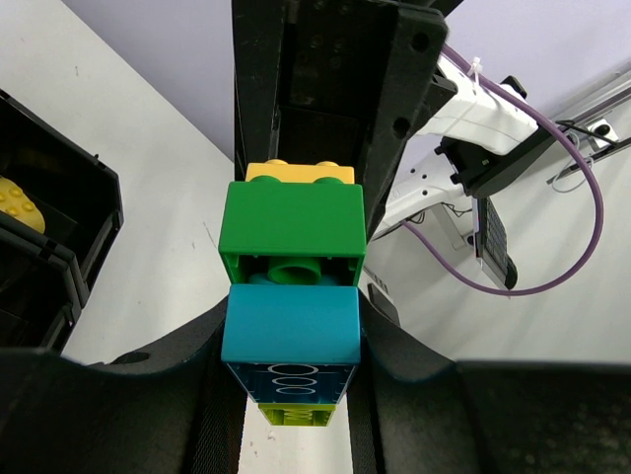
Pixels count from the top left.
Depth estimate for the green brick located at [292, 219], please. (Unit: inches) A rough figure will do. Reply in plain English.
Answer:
Close to 3 inches.
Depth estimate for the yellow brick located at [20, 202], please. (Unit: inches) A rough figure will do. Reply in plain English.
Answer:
Close to 13 inches.
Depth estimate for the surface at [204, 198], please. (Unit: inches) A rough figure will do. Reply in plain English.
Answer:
Close to 24 inches.
